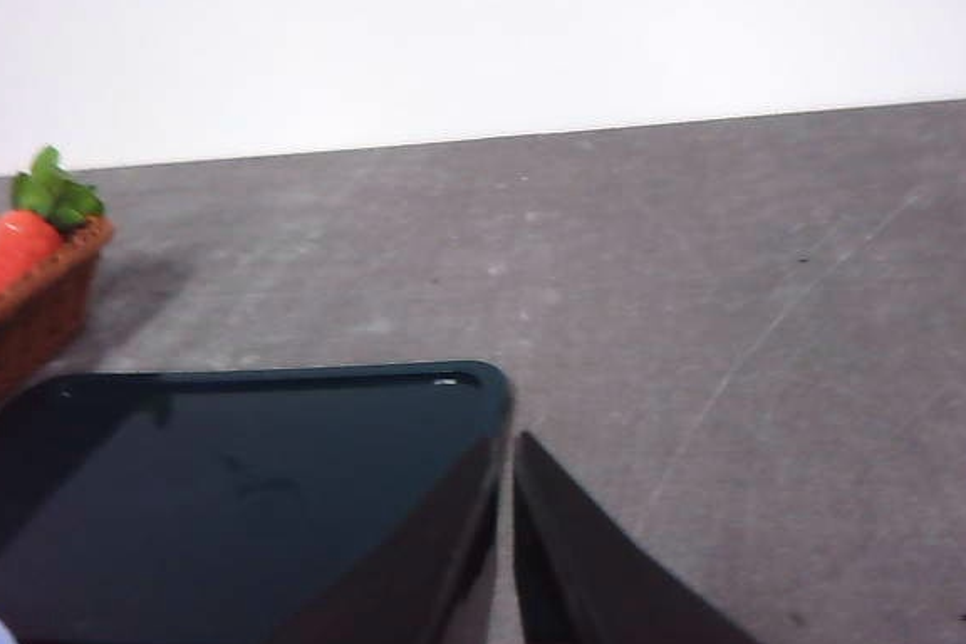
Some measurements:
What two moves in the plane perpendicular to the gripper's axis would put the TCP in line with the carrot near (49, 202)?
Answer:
left by 10.5 inches and down by 2.0 inches
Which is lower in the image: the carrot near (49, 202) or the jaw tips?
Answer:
the jaw tips
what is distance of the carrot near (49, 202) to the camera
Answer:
about 17.6 inches
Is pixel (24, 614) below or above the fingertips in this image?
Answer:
below
